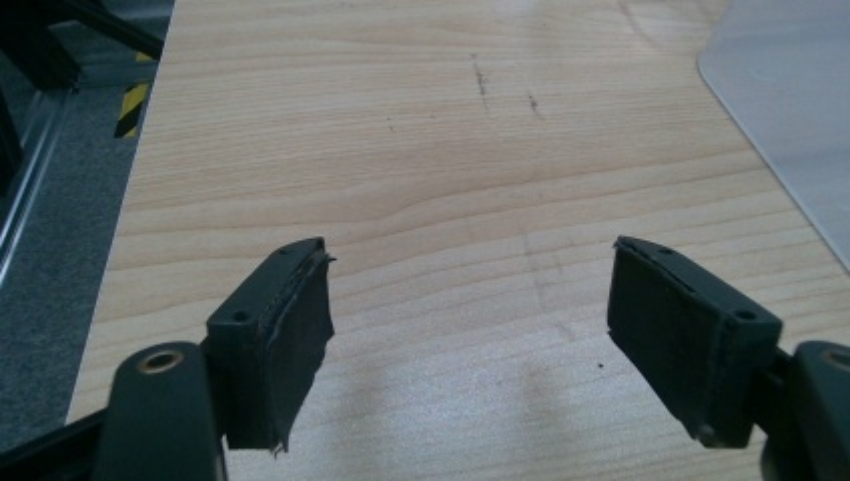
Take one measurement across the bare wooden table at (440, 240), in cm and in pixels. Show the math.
Actual size ≈ 24.4 cm
Endpoints: (115, 240), (822, 240)
Apparent size = 822 - 115 = 707 px
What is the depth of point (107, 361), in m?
0.126
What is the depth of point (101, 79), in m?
1.122
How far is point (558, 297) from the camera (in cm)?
13.7
